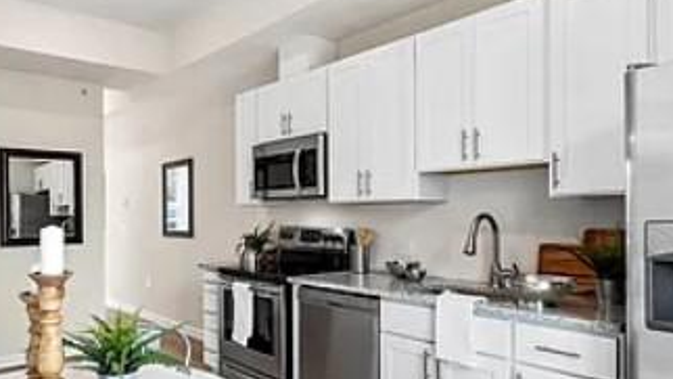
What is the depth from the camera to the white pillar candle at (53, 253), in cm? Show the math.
Edges: (52, 225), (52, 275)
True size across the line of sight ≈ 14.2 cm
Apparent size = 275 − 225 = 50 px
Focal length ≈ 560 px
Distance from the camera = focal length × true size / apparent size = 560 × 14.2 / 50 = 159.0 cm
